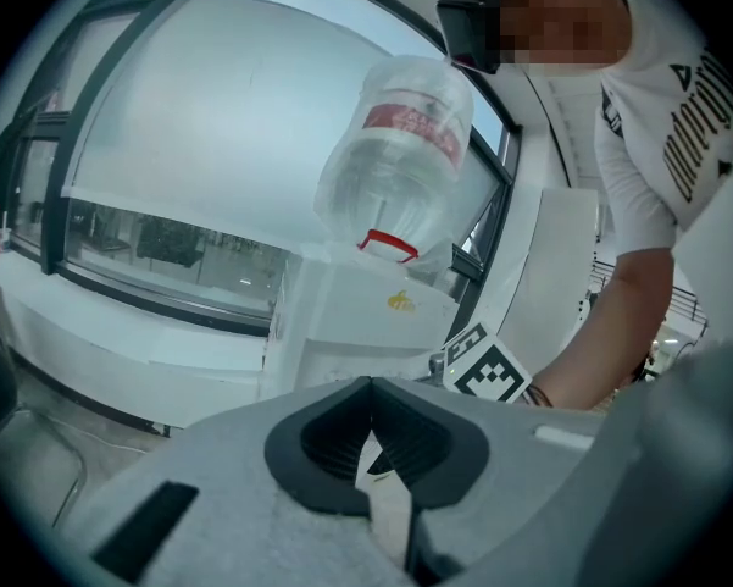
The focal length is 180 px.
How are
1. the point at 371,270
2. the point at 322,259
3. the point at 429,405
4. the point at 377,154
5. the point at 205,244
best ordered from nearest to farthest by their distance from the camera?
the point at 429,405 < the point at 322,259 < the point at 371,270 < the point at 377,154 < the point at 205,244

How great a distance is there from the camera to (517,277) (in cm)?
107.9

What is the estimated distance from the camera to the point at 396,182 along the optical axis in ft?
0.874

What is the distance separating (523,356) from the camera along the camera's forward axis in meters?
0.952

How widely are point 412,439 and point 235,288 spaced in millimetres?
982

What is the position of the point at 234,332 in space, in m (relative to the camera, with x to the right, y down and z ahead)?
(-0.563, 0.170, 0.687)

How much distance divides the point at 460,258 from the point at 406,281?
1.075 m

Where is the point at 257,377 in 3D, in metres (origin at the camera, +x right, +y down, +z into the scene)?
(-0.357, 0.279, 0.530)

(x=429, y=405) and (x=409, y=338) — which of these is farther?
(x=409, y=338)

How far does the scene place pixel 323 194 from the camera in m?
0.304

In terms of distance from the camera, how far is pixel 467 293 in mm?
1379

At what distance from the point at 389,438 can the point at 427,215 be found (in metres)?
0.328

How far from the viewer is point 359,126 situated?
0.254 m

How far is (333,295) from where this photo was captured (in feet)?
0.710

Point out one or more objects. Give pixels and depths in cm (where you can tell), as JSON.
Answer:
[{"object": "bottle", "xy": [400, 162], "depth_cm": 25.4}, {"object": "water dispenser", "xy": [357, 327]}]

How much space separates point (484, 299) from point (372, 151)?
138.3 cm

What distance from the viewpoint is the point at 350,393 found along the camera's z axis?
83mm
